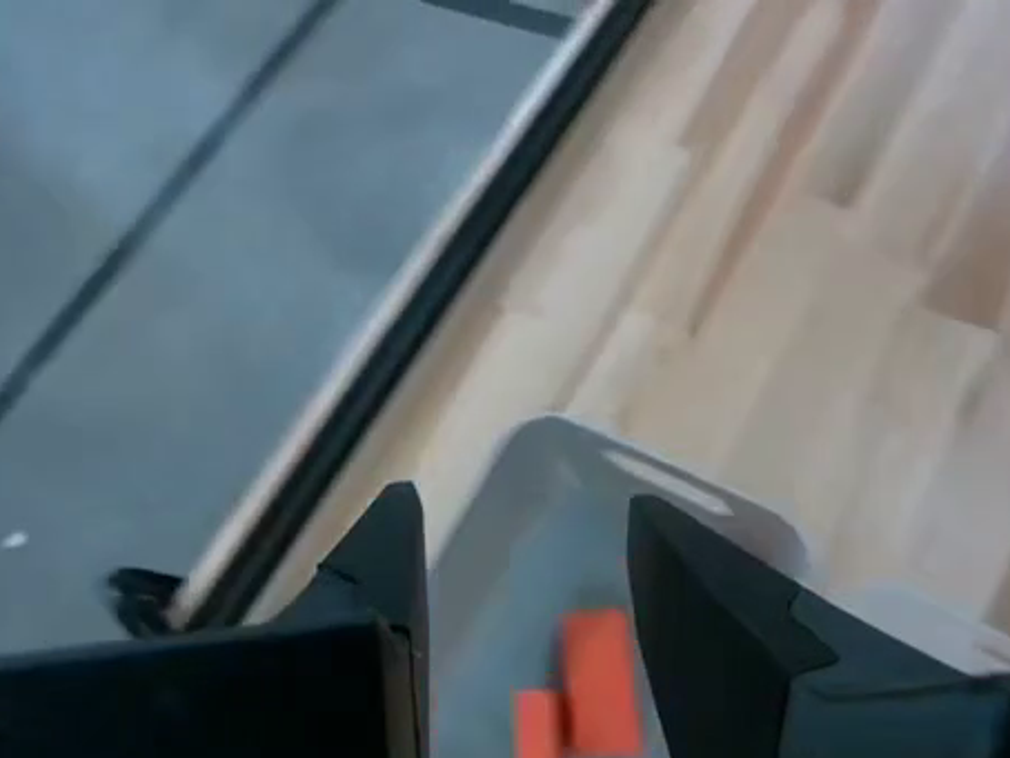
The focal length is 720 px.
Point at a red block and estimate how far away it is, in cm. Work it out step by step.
Pixel: (606, 725)
Endpoints: (565, 689), (633, 683)
Apparent size = √((633 - 565)² + (689 - 683)²) = 68 px
True size ≈ 3.1 cm
Depth = focal length × true size / apparent size = 720 × 3.1 / 68 = 32.8 cm
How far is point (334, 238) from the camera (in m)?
1.62
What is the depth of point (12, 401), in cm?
164.1
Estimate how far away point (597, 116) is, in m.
0.48
